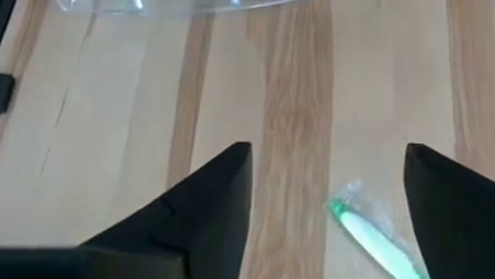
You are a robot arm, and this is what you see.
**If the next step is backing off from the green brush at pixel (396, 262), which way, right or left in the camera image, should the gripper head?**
Left

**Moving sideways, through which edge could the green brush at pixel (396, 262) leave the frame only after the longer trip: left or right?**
Left

